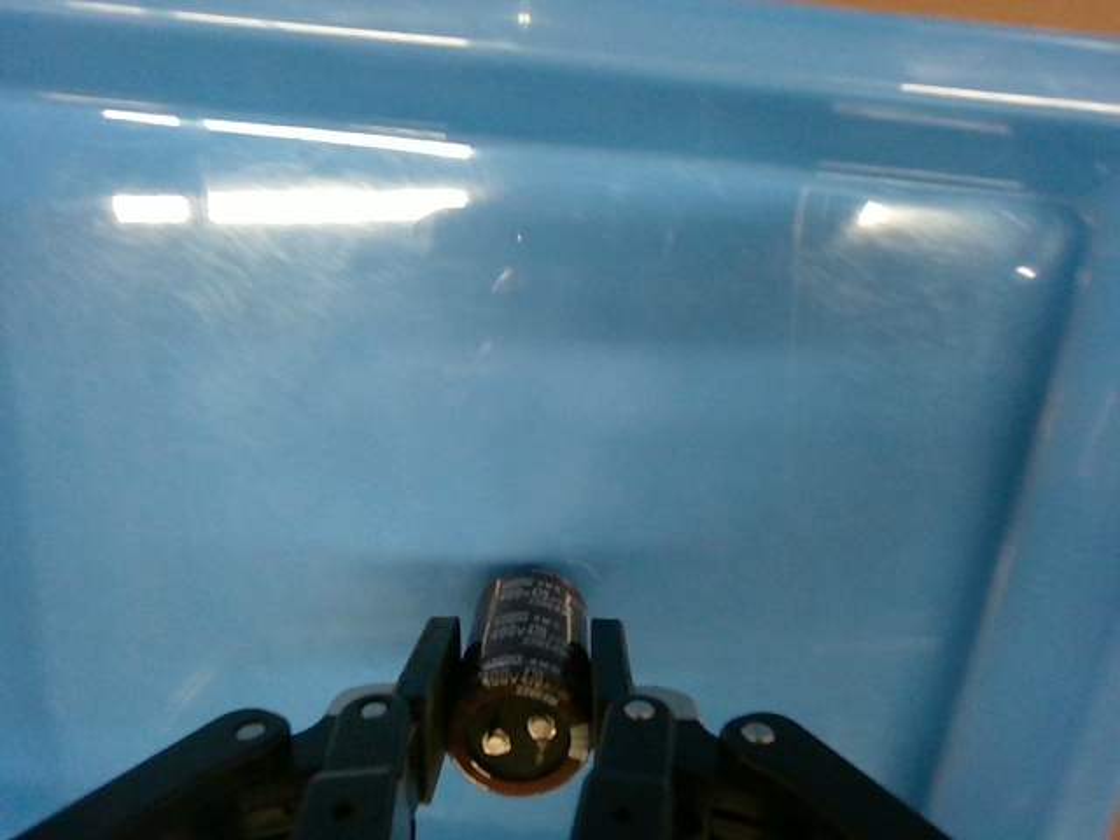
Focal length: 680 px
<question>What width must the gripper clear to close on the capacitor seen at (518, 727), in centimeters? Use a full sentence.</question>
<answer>The real width of the capacitor seen at (518, 727) is roughly 2.6 centimeters.</answer>
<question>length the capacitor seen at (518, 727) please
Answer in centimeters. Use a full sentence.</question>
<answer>The maximum extent of the capacitor seen at (518, 727) is roughly 5.1 centimeters.</answer>
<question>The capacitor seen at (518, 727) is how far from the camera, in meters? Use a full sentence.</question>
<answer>Seen from the camera, the capacitor seen at (518, 727) lies at a depth of 0.131 meters.</answer>
